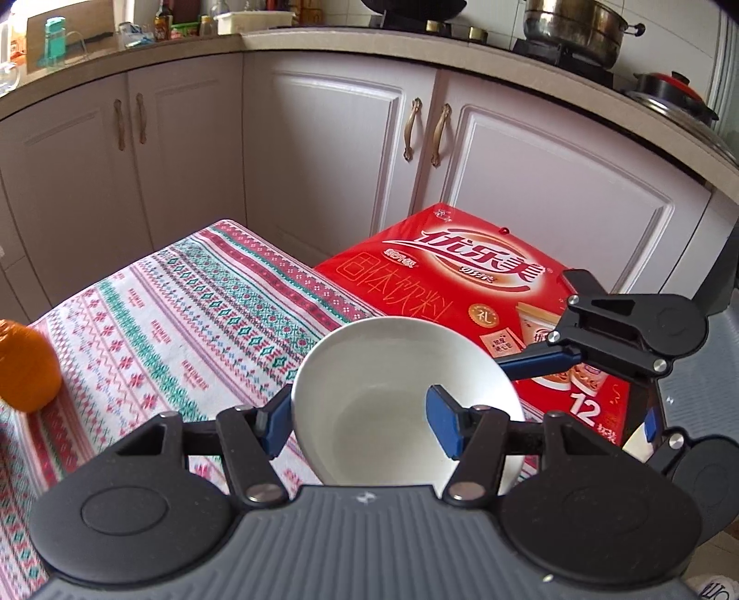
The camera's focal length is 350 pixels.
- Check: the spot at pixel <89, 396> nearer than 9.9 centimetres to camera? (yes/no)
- no
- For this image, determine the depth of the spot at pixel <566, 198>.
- around 54.8 centimetres
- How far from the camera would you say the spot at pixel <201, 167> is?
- around 90.2 centimetres
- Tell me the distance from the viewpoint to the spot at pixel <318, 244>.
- around 102.4 centimetres
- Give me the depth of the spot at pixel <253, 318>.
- around 33.4 centimetres
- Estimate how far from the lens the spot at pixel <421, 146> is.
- around 65.7 centimetres
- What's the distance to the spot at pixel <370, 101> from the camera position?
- around 65.9 centimetres
